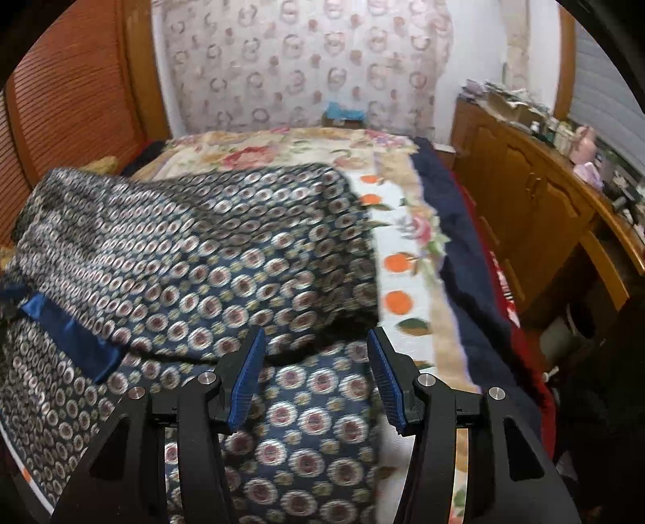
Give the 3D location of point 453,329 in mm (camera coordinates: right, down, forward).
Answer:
(277, 127, 437)

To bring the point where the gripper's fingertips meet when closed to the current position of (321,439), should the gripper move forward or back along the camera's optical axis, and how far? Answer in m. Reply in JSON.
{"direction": "back", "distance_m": 0.026}

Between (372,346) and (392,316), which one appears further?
(392,316)

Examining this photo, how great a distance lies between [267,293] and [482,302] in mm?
497

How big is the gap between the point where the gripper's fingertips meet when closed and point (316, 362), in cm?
2.1

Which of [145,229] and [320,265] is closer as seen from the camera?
[320,265]

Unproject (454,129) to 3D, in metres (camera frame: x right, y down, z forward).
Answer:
(1.147, -1.139, 1.601)

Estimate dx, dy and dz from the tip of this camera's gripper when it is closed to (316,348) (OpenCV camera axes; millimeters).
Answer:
(-1, 13, 14)

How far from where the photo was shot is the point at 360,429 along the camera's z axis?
0.350 feet

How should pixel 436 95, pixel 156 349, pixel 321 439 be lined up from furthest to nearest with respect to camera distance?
1. pixel 436 95
2. pixel 156 349
3. pixel 321 439

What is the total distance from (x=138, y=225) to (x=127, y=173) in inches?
42.03

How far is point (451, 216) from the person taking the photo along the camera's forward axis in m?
0.675

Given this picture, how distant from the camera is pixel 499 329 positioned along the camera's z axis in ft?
1.295

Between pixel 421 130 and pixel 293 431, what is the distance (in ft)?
7.052

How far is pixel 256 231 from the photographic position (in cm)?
20.6

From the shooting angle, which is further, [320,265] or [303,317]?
[320,265]

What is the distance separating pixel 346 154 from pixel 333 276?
97.3 centimetres

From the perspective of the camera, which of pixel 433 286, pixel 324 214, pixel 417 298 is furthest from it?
pixel 433 286

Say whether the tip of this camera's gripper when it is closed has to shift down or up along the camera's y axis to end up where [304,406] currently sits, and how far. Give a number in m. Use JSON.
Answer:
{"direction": "down", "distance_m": 0.039}

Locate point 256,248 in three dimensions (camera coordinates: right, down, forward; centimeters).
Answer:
(-4.6, -1.4, 19.1)

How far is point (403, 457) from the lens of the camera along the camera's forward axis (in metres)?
0.099

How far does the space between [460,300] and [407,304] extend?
399mm

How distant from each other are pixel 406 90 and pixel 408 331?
200.4 centimetres

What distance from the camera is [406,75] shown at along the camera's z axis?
4.472ft

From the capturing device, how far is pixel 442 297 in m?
0.491

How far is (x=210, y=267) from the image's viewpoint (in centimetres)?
18.0

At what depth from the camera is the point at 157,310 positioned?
160 millimetres
